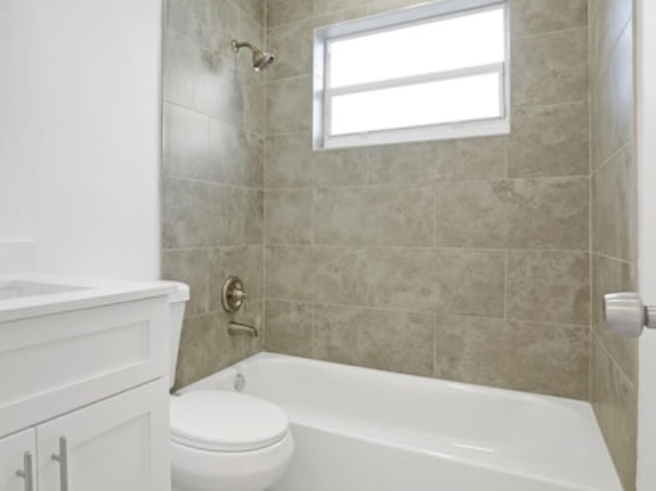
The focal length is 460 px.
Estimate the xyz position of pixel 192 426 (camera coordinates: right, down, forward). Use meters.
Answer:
(-0.44, 0.57, 1.44)

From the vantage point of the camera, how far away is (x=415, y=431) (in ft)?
7.33

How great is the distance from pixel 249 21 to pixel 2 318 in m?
2.15

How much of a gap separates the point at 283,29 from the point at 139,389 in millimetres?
2140

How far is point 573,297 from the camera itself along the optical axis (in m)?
2.08

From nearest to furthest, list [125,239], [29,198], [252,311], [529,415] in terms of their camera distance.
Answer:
[29,198]
[125,239]
[529,415]
[252,311]

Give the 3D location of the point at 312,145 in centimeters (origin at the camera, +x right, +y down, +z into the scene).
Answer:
(-10, -54, 247)

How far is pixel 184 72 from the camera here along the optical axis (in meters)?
1.97

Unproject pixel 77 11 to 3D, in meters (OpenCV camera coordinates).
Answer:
(-0.88, -0.82, 1.47)

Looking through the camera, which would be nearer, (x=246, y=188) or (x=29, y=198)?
(x=29, y=198)

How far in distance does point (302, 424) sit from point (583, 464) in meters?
0.93

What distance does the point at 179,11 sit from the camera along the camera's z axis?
193 centimetres

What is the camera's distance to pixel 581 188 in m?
2.05

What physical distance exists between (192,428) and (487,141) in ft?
5.63

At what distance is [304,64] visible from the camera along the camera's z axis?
2.46m

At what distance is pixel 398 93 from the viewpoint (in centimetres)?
247

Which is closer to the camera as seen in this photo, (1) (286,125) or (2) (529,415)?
(2) (529,415)

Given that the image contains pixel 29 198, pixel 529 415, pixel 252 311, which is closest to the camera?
pixel 29 198

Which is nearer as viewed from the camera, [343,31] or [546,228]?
[546,228]

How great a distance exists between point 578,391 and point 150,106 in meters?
2.14

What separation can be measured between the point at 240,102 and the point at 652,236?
183 cm

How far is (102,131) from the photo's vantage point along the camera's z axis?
5.25ft

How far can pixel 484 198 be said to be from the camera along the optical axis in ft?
7.18
